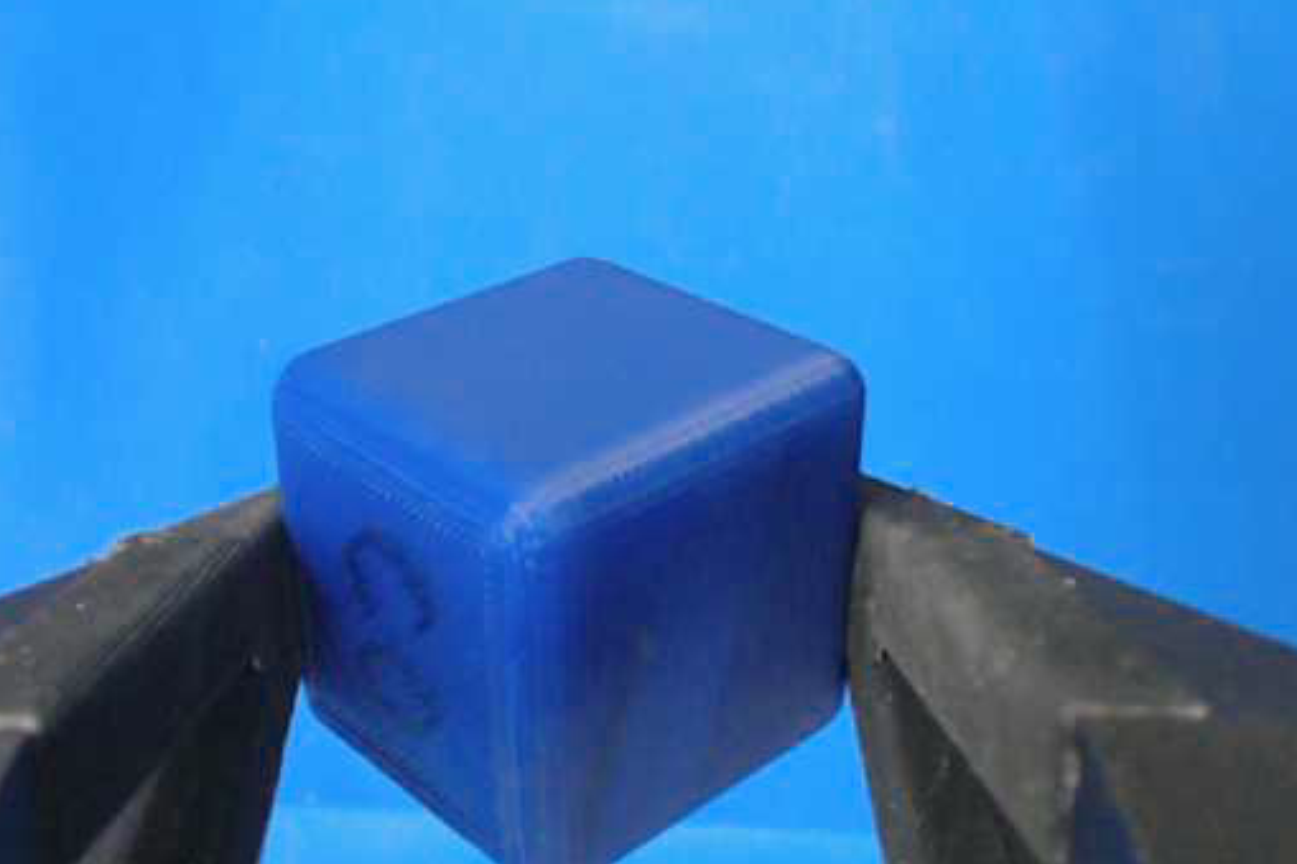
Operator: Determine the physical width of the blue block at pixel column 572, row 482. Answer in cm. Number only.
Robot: 5
